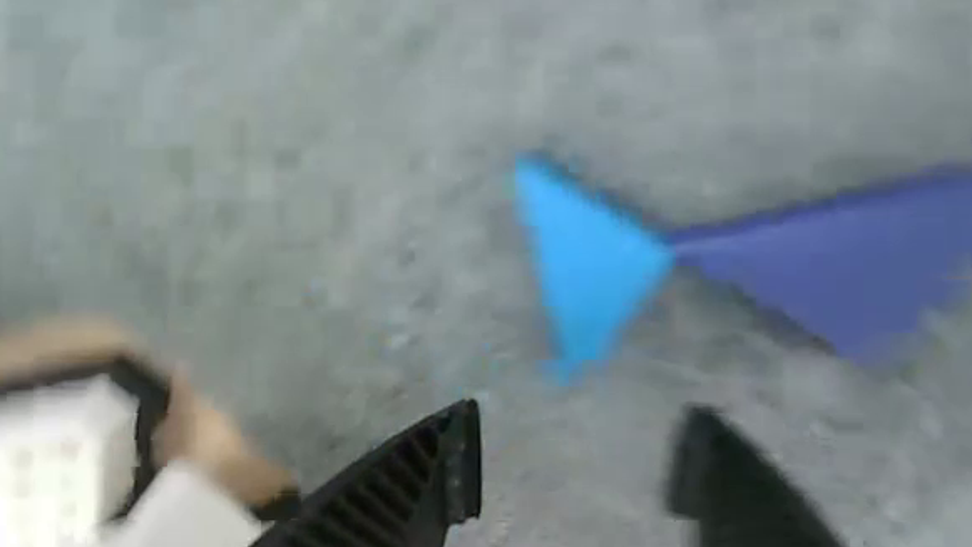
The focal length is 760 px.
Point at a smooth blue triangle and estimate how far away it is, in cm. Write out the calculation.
Pixel: (599, 263)
Edge pixels: (536, 270), (661, 239)
Apparent size = √((661 - 536)² + (270 - 239)²) = 129 px
True size ≈ 2.5 cm
Distance = focal length · true size / apparent size = 760 · 2.5 / 129 = 14.7 cm
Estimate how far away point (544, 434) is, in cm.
17.1
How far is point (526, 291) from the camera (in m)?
0.156
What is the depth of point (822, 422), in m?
0.169
